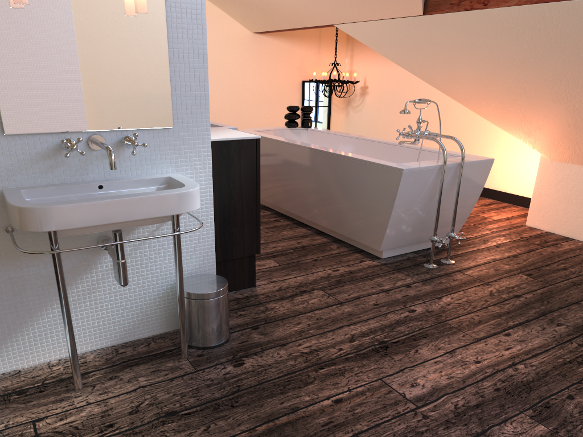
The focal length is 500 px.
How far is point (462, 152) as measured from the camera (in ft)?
9.93

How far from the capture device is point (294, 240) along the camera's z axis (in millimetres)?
3658

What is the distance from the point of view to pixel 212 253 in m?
2.35

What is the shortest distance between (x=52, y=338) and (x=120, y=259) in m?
0.57

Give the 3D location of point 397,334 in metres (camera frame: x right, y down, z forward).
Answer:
(0.50, 0.45, 2.38)

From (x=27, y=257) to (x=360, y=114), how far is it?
518 centimetres

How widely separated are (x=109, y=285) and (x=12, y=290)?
0.36 m

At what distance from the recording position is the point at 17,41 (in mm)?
1678

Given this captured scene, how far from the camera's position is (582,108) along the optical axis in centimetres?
328

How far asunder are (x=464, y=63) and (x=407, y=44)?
0.53 metres

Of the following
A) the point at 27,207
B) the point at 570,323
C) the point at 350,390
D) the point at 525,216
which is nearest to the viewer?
the point at 27,207

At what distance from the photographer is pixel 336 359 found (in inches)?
85.5

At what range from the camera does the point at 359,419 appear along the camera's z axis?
5.95 ft

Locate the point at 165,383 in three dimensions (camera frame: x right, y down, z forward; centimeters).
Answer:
(-49, 57, 199)

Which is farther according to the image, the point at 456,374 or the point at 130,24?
the point at 456,374

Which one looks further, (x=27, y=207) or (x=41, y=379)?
(x=41, y=379)

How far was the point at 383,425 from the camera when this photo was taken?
1784 millimetres

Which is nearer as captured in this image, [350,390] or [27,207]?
[27,207]

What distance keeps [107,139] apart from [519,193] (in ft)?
13.1

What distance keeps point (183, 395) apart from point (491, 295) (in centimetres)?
179

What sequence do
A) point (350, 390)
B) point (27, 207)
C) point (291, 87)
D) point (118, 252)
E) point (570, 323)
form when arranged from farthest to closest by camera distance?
point (291, 87)
point (570, 323)
point (350, 390)
point (118, 252)
point (27, 207)

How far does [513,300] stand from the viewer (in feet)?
9.03

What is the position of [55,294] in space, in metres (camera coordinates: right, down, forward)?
(-0.95, 0.22, 2.02)
